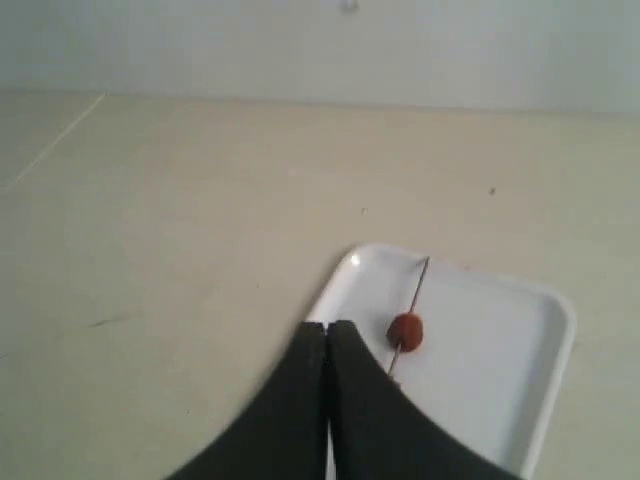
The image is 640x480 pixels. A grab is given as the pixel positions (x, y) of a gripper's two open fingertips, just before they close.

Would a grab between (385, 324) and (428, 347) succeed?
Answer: Yes

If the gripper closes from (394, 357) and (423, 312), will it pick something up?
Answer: Yes

